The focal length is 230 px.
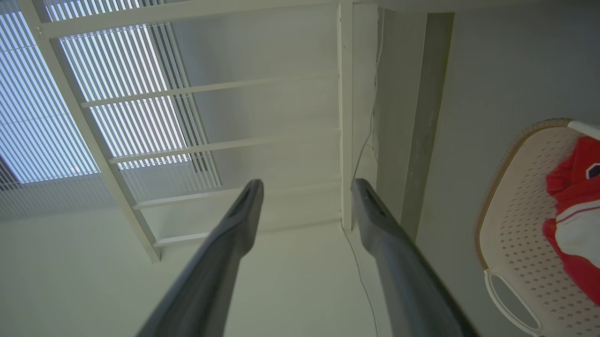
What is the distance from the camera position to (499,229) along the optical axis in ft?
1.249

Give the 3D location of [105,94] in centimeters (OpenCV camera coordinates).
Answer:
(-69.3, -26.7, 79.1)

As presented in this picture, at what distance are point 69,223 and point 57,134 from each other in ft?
1.383

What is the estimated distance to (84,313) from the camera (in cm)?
90.3

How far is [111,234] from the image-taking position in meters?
1.026

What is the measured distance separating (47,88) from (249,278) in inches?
44.93

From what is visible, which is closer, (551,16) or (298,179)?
(551,16)

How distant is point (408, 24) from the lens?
0.618 metres

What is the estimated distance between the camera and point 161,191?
110.4 cm

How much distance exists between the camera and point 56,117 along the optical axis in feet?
3.084

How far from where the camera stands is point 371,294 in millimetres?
937

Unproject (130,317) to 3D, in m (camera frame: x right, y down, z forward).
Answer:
(-0.687, 0.600, 0.896)

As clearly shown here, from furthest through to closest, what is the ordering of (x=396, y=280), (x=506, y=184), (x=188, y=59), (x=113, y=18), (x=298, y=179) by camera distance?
(x=298, y=179) > (x=188, y=59) > (x=113, y=18) > (x=506, y=184) > (x=396, y=280)

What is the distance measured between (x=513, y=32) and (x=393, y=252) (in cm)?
57.8

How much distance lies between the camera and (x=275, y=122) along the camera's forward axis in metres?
1.013

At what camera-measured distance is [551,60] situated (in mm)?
356

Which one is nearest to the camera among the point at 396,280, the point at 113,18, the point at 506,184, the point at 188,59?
the point at 396,280

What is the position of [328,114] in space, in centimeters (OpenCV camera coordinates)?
(13.0, -24.3, 102.2)

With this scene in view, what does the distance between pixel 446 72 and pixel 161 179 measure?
119.1 centimetres

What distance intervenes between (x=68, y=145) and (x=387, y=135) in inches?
54.60

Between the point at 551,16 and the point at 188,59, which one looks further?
the point at 188,59

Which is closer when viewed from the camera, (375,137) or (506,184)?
(506,184)

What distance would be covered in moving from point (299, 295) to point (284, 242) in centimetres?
21.6
